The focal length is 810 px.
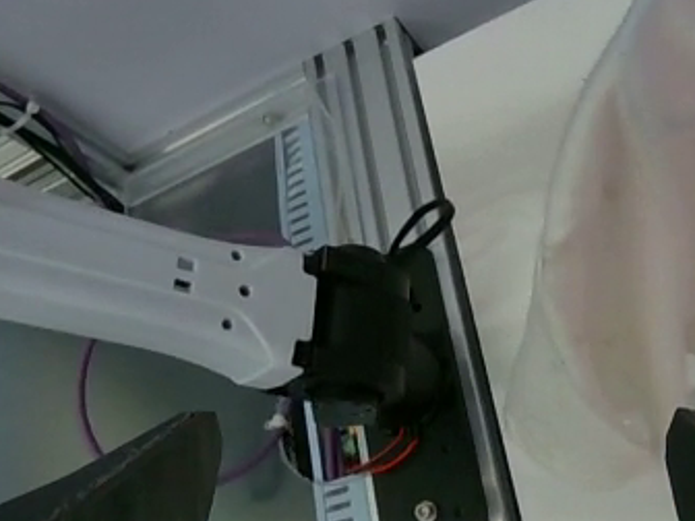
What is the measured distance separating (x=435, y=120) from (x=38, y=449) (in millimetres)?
428

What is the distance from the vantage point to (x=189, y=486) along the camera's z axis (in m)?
0.137

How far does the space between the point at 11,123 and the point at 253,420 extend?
317 mm

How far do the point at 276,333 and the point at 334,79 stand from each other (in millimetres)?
341

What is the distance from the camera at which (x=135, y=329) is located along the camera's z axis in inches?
14.65

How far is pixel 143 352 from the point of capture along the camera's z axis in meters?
0.683

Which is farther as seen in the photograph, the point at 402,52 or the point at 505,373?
the point at 402,52

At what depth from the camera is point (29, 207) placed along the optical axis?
35.5 cm

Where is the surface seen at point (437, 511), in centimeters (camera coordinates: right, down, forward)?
(5.5, 15.5, 48.6)

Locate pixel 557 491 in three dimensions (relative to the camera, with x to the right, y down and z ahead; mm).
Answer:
(124, 136, 459)

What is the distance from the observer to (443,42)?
70.3cm

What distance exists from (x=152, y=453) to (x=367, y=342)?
29.9 centimetres

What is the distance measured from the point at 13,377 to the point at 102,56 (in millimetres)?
296

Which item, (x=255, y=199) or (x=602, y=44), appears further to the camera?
(x=255, y=199)

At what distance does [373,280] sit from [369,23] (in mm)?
324

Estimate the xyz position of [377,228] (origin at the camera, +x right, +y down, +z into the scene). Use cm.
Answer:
(2.3, -2.3, 60.2)

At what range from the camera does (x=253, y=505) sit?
1.868ft

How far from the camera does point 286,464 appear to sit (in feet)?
1.866

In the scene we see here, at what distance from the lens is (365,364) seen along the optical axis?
1.362ft

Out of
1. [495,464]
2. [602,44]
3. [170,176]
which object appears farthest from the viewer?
[170,176]

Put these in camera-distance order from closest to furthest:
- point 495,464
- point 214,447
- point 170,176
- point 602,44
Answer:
point 214,447 < point 495,464 < point 602,44 < point 170,176

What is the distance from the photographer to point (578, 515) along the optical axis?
0.447 m
